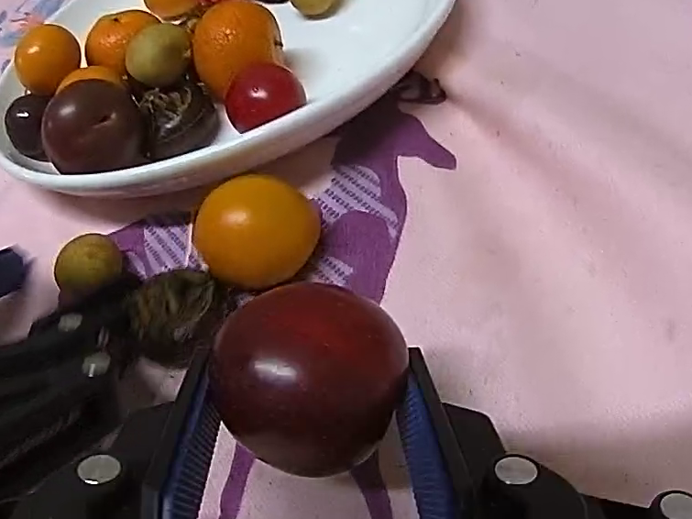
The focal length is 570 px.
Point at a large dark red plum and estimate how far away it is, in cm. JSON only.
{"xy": [308, 377], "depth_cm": 9.8}
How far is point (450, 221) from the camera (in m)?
0.185
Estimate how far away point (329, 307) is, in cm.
10.7
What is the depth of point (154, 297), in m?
0.176
